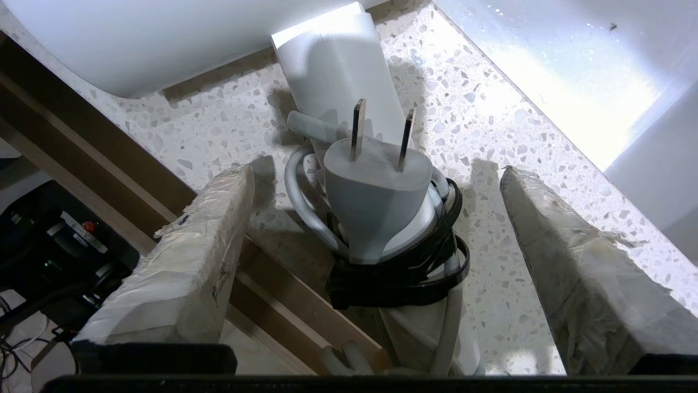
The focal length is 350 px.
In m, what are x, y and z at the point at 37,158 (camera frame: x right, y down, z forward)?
(-0.486, -0.060, 0.544)

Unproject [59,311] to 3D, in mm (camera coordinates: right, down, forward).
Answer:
(-777, 307, 934)

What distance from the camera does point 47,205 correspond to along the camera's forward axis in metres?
0.76

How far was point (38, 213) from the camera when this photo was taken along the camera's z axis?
0.78 m

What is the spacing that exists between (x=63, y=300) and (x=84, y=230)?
31.3cm

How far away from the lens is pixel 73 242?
80.0 centimetres

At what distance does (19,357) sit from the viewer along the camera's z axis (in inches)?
41.08

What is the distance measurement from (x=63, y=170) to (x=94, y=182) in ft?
0.15

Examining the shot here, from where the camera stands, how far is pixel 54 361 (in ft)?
2.71

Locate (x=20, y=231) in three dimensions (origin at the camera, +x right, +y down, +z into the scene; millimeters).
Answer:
(-759, 79, 805)

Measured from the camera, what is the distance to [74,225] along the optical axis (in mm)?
770

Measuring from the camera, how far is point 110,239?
0.77m

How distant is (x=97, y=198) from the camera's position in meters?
0.57

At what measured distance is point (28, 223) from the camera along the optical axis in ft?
2.61
